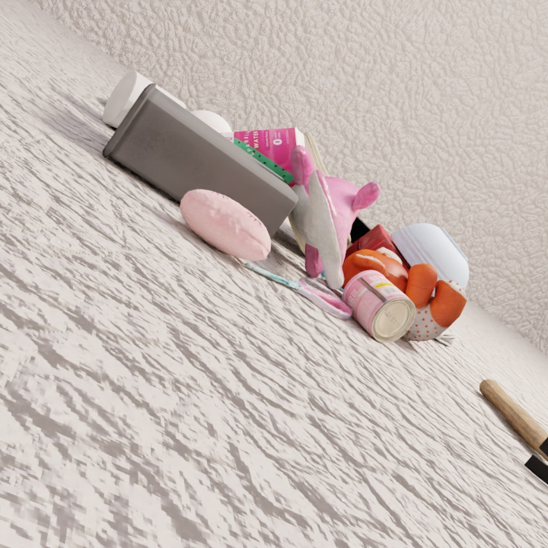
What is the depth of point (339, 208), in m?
0.884
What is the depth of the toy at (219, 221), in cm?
76.3
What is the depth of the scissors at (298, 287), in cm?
82.3
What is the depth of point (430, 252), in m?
1.067
